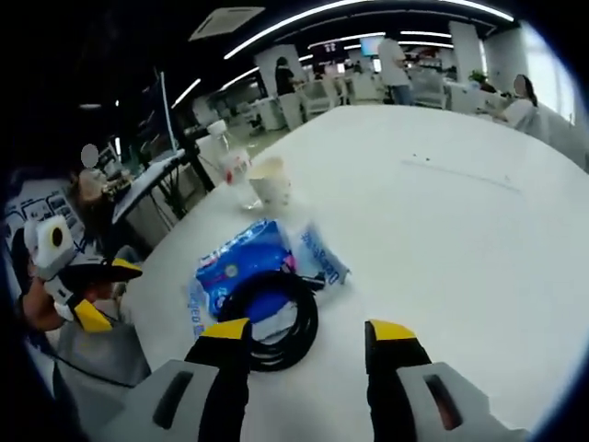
To bring the bottle over to the blue tissue pack, does the robot need to move it down or up in the image?

down

Within the camera frame, is the blue tissue pack situated up or down from the paper cup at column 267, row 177?

down

Hey, can you tell me if the paper cup is wider than 130mm? (Y/N)

N

